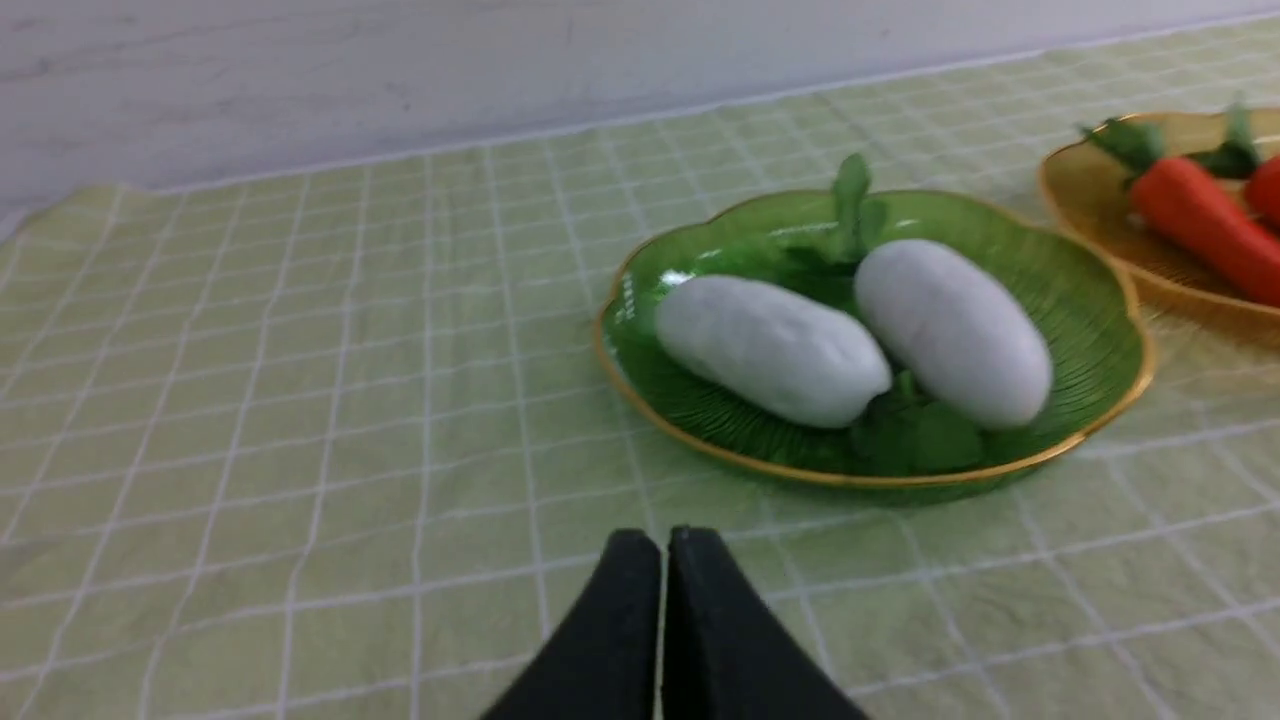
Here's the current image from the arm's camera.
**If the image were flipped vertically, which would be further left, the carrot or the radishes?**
the radishes

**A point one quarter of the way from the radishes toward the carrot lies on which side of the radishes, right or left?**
right

